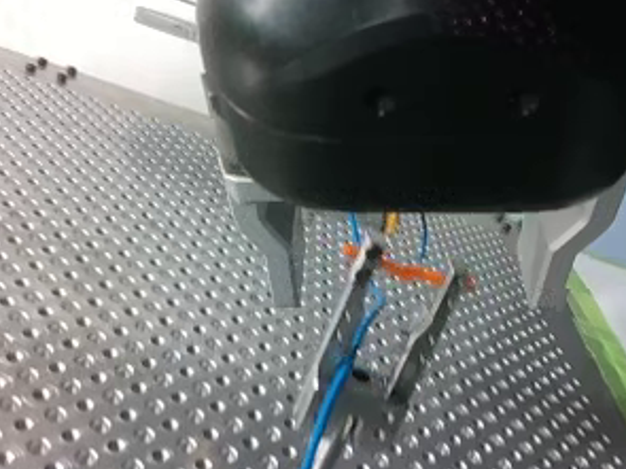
Of the spot at <546, 353> and the spot at <73, 387>, the camera is farther from the spot at <546, 353>.
In this image, the depth of the spot at <105, 194> is roughly 0.499 metres.
The range from the camera to the spot at <557, 459> is 0.390 metres.
Between the spot at <266, 346> and the spot at <28, 139>, the nearer to the camera turns out to be the spot at <266, 346>.
The distance between the lens and the spot at <215, 179> is 0.590 metres.
The actual distance between the spot at <546, 353> and the spot at <557, 459> is close to 0.127 metres.
